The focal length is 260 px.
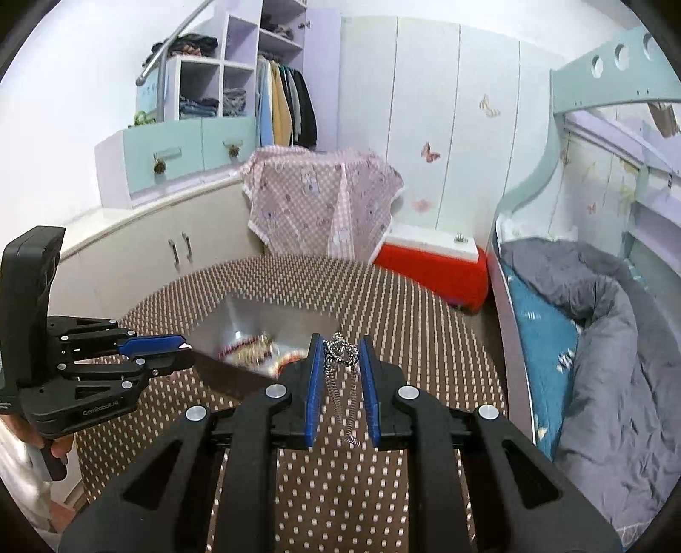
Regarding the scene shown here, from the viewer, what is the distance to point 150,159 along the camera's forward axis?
0.684m

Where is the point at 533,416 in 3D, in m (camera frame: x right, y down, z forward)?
(0.508, 0.363, 0.475)

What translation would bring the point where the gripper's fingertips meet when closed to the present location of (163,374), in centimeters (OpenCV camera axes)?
(-12.5, 3.2, 1.7)

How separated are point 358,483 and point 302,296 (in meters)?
0.288

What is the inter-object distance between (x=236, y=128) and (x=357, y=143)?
80.9 cm

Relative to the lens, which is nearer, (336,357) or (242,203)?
(336,357)

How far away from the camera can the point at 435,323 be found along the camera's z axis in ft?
1.182

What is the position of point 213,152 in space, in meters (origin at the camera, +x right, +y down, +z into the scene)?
(-0.544, -0.544, 0.954)

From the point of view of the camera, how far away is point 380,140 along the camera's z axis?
1486 mm

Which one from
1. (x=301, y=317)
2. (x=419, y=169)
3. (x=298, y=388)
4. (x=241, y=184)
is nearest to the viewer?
(x=298, y=388)

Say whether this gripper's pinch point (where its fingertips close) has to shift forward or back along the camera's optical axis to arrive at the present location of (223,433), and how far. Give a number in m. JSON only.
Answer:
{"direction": "back", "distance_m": 0.068}

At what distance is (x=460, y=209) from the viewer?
4.946ft

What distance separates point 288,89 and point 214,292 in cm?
131.3

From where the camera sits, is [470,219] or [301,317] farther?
[470,219]

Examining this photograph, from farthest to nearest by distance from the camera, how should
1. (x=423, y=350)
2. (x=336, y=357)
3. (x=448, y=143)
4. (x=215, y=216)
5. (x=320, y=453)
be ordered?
1. (x=448, y=143)
2. (x=215, y=216)
3. (x=423, y=350)
4. (x=320, y=453)
5. (x=336, y=357)

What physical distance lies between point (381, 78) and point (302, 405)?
1769 millimetres

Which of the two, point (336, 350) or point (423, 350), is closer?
point (336, 350)

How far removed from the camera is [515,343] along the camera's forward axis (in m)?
0.767

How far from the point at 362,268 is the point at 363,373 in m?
0.397

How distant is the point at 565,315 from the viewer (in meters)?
0.778

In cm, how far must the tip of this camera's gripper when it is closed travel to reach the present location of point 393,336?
22.5

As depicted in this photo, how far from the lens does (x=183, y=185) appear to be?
87.2 centimetres

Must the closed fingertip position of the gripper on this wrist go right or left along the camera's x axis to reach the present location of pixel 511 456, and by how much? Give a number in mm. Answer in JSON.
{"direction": "right", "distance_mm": 46}

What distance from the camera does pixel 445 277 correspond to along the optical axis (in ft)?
4.571

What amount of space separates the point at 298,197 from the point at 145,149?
66.8 centimetres

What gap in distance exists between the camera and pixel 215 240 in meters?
1.002

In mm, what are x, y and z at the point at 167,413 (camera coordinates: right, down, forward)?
(-183, 145, 209)
